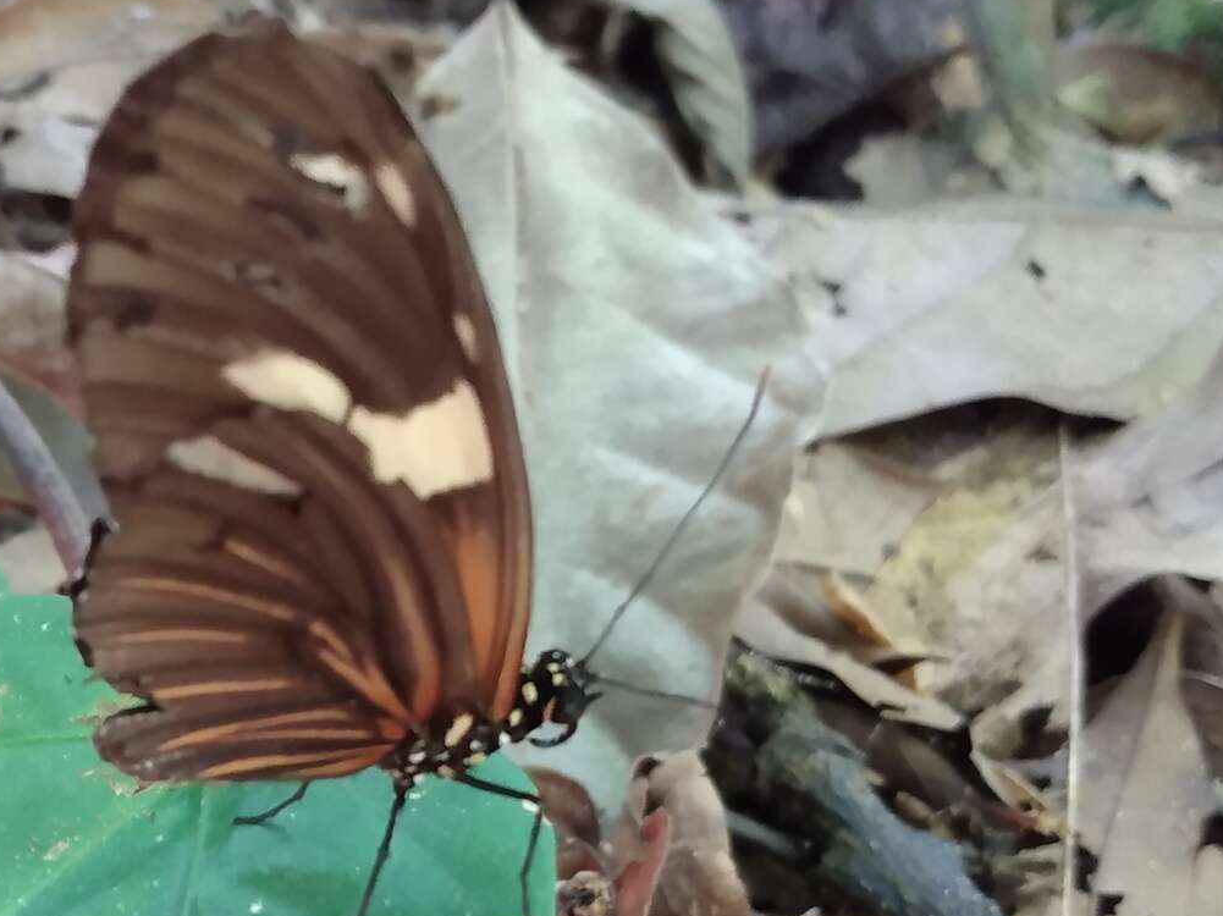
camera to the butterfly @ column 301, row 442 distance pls 10.7 cm.
